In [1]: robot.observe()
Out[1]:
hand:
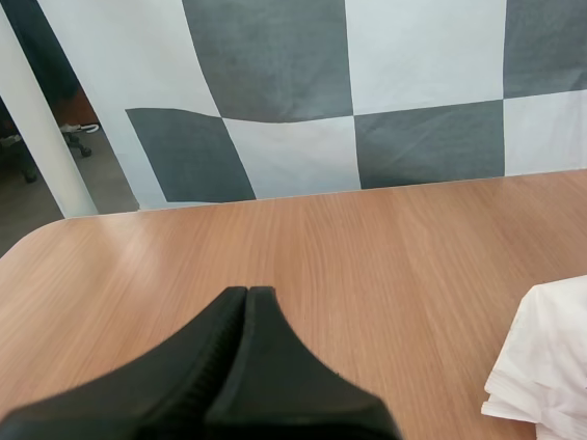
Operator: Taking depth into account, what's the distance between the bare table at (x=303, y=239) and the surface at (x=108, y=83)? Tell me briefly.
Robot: roughly 286 millimetres
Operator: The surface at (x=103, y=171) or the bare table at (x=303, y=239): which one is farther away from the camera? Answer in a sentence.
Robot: I think the surface at (x=103, y=171).
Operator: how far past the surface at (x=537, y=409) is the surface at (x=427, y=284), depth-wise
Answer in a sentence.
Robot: I'd say 112 millimetres.
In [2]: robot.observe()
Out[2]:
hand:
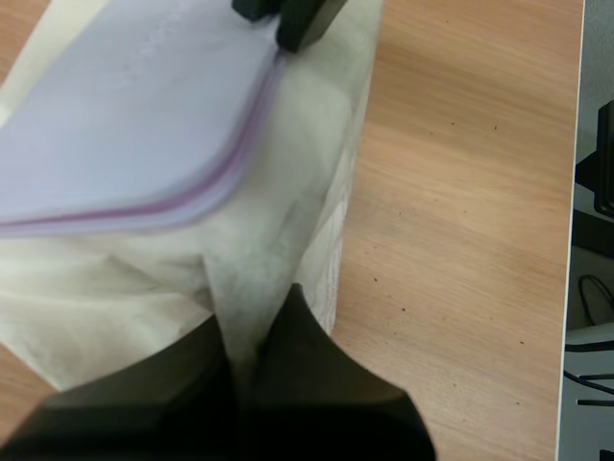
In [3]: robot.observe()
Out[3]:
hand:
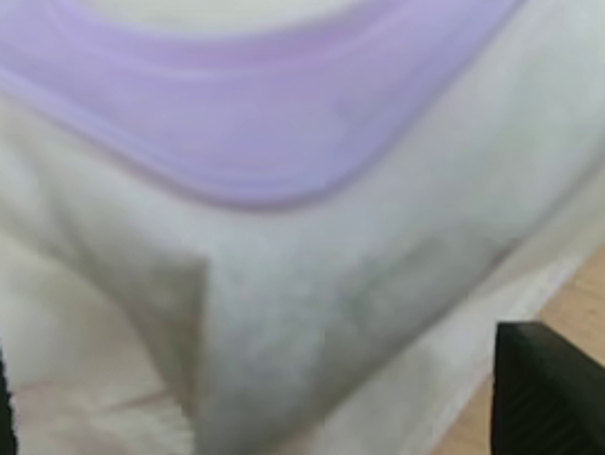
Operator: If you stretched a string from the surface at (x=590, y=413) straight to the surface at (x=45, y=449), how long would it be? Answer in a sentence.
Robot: That's roughly 92 millimetres.
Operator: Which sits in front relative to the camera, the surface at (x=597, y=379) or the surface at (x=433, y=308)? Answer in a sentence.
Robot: Pretty sure it's the surface at (x=597, y=379).
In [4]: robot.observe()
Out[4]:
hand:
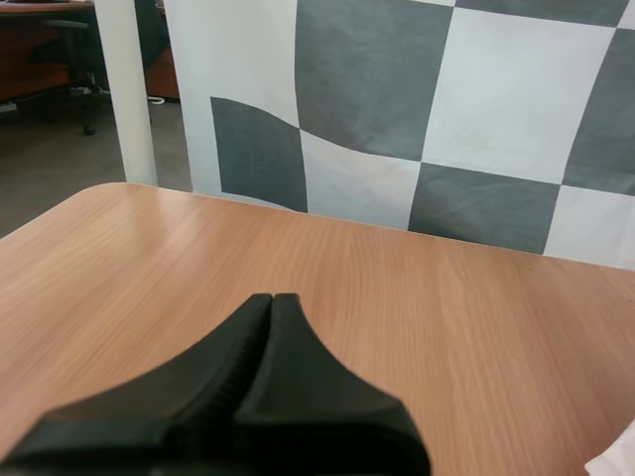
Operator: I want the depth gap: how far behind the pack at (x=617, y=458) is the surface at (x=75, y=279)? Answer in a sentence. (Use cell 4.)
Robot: It's 138 millimetres deeper.
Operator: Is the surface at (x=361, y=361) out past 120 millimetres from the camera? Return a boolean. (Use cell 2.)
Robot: true
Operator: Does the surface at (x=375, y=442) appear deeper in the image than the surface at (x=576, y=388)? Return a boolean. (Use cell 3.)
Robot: true
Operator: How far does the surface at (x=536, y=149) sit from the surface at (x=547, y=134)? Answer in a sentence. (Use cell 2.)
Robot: It comes to 15 millimetres.
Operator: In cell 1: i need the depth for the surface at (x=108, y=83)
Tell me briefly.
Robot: Close to 456 millimetres.
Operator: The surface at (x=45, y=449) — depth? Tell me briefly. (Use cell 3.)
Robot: 142 millimetres from the camera.
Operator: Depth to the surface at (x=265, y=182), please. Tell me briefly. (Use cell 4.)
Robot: 507 millimetres, roughly.
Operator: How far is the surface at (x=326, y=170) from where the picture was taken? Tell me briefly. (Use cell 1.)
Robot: About 462 millimetres.
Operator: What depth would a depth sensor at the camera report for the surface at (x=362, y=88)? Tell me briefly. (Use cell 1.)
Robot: Roughly 425 millimetres from the viewpoint.
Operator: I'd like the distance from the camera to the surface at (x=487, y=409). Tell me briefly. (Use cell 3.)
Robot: Roughly 154 millimetres from the viewpoint.
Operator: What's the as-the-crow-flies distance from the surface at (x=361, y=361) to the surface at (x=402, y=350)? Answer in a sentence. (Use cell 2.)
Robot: The distance is about 18 millimetres.
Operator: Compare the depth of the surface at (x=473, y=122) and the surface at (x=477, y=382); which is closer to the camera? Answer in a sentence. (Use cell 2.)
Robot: The nearer one is the surface at (x=477, y=382).
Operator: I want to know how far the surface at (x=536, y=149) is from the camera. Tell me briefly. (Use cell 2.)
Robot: 206 millimetres or so.
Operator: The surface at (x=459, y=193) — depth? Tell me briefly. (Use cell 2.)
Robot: Somewhere near 186 millimetres.
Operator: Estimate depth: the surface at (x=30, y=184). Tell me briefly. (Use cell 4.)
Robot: About 1740 millimetres.
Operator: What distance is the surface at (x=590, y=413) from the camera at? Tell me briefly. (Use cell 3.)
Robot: Maybe 84 millimetres.
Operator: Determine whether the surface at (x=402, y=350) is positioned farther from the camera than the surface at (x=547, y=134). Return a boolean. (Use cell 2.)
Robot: false
